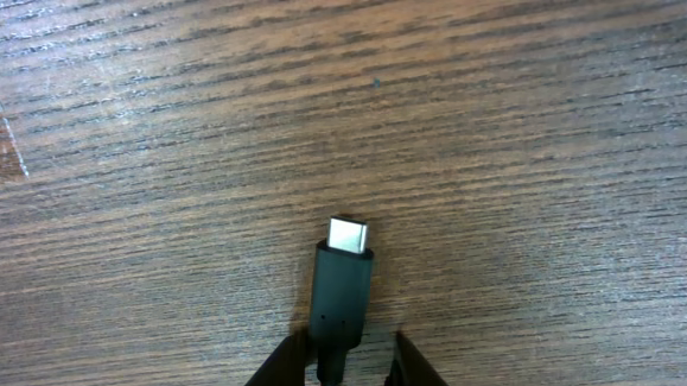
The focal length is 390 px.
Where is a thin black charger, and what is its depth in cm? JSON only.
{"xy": [344, 257], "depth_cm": 8.0}
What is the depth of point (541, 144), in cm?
7.5
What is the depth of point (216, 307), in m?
0.09
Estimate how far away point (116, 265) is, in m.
0.09
